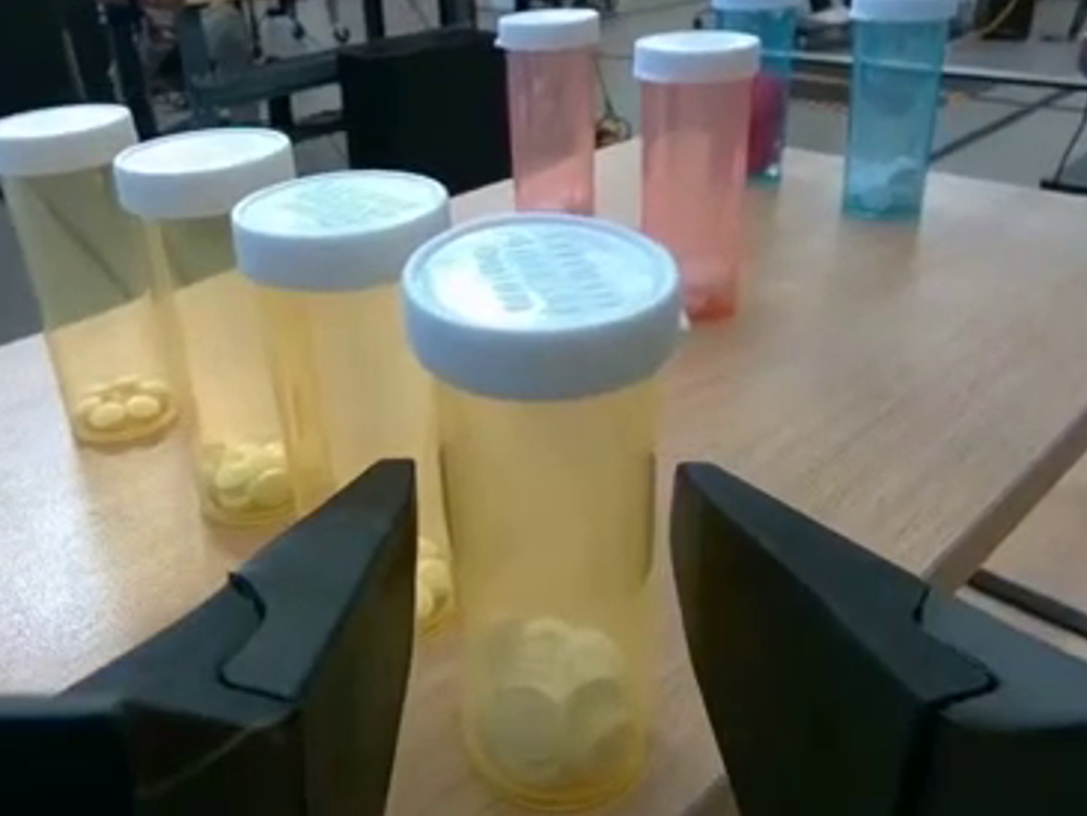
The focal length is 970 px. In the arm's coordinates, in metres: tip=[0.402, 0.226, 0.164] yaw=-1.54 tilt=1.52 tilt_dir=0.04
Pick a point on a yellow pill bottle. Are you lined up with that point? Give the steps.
Yellow pill bottle: pixel (540, 513)
Where the gripper would land, going straight down: (562, 509)
Offset right in the picture ≈ -0.004 m
Offset up in the picture ≈ -0.017 m
Picture right, in the arm's axes = (cos(yaw), sin(yaw)) = (cos(-1.54), sin(-1.54)) = (0.031, -1.000)
Picture up, in the arm's axes = (-sin(yaw), cos(yaw)) = (1.000, 0.031)
Move = offset right × picture right + offset up × picture up = -0.004 × (0.031, -1.000) + (-0.017) × (1.000, 0.031) = (-0.017, 0.003) m
Target = tip + move = (0.402, 0.226) + (-0.017, 0.003) = (0.385, 0.229) m
Distance to move = √((-0.017)² + 0.003²) = 0.017 m
Lined up (within 0.02 m)? 0.017 < 0.02, so yes
